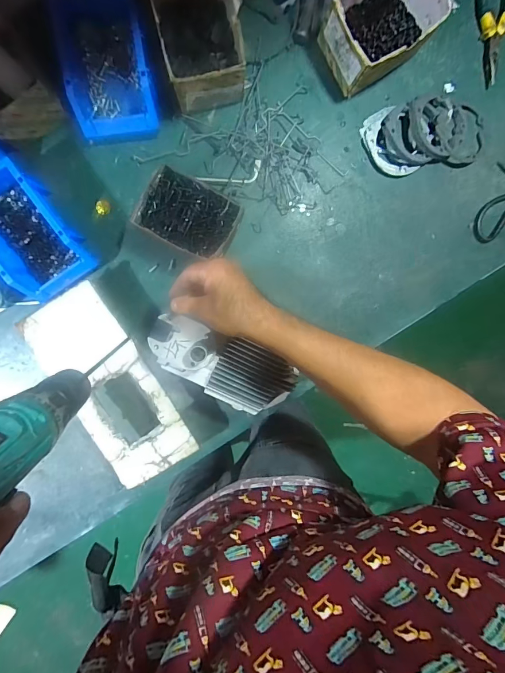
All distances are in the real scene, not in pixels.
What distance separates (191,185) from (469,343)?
141.5 cm

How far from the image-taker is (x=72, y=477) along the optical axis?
0.669m

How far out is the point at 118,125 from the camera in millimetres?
544

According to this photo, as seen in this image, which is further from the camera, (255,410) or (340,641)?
(255,410)

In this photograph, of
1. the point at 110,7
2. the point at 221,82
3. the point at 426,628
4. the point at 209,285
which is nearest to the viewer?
the point at 426,628

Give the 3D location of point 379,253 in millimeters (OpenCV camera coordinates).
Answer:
(222, -148, 633)

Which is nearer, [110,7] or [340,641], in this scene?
[340,641]

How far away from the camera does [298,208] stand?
0.614 meters

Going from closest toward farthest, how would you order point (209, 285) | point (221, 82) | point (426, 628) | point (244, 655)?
point (426, 628) → point (244, 655) → point (209, 285) → point (221, 82)

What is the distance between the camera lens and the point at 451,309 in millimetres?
1512

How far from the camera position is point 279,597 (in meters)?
0.229

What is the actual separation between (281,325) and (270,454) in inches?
11.22

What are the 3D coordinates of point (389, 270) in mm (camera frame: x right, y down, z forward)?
(242, -119, 640)

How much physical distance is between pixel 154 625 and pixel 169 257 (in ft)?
1.619

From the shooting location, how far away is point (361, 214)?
2.042 feet

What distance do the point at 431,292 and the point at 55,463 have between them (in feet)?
2.451

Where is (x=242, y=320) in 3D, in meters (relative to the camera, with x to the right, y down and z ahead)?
(-0.011, -0.019, 0.404)

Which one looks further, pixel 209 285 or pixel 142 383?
pixel 142 383

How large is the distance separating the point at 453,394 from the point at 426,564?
0.590ft

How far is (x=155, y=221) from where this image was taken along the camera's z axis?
53.2 cm

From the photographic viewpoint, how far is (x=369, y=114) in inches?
23.36

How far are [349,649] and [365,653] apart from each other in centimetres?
1.0

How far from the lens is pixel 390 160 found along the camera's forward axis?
0.603 m
